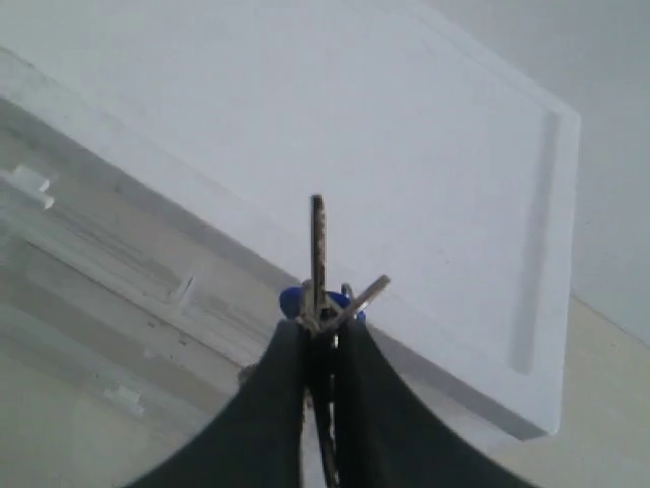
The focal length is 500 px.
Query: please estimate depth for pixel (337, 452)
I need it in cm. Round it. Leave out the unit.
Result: 9
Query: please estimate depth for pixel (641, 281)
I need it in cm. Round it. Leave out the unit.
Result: 59
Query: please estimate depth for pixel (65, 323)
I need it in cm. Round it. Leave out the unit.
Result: 39
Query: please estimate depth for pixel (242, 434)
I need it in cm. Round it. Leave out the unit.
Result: 7
